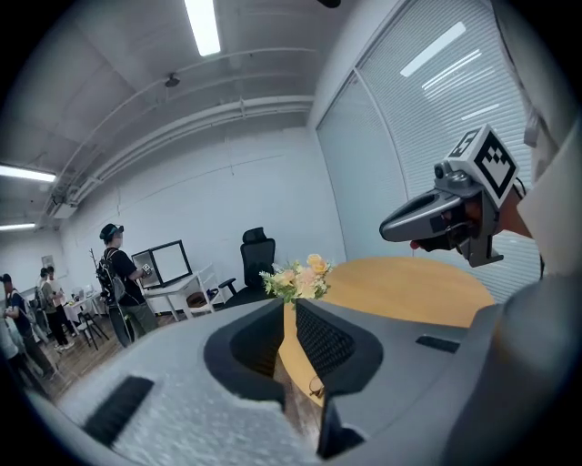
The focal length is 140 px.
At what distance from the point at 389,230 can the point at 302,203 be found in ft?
6.44

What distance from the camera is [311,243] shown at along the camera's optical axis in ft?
6.98

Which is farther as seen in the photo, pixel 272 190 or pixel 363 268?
pixel 272 190

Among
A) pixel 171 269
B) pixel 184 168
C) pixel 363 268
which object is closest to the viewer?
pixel 363 268

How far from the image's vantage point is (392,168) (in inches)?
34.56

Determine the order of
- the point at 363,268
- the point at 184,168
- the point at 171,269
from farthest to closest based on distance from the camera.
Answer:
1. the point at 184,168
2. the point at 171,269
3. the point at 363,268

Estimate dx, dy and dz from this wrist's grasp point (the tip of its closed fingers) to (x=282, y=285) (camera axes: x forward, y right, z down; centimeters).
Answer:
(23.9, -3.1, 8.9)

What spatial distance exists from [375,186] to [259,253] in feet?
4.81

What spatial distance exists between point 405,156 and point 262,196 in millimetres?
1765

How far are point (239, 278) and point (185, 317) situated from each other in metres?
1.24

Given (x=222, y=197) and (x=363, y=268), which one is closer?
(x=363, y=268)

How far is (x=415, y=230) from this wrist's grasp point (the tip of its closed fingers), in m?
0.15

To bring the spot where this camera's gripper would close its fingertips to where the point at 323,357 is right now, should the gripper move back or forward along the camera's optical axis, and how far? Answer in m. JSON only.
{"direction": "back", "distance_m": 0.038}

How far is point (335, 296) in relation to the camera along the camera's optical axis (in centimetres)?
64.1

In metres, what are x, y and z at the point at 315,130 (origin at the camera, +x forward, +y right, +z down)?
(1.813, 0.366, -1.553)

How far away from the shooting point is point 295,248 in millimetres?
2110

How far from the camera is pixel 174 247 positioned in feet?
4.46

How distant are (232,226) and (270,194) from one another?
747 mm

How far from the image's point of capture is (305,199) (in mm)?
2070

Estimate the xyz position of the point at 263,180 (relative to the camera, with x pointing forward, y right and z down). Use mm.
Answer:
(1974, -421, -769)

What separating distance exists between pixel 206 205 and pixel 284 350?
83.02 inches

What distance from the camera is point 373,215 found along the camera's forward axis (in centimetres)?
125.1

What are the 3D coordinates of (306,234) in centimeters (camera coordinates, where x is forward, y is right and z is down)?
(211.1, 24.3, 4.3)

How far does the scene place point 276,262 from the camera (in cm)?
209.6

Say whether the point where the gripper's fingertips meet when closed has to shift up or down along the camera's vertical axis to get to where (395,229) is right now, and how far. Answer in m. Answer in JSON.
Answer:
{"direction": "up", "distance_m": 0.056}

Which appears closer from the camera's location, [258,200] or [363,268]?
[363,268]

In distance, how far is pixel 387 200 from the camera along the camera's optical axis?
1023mm
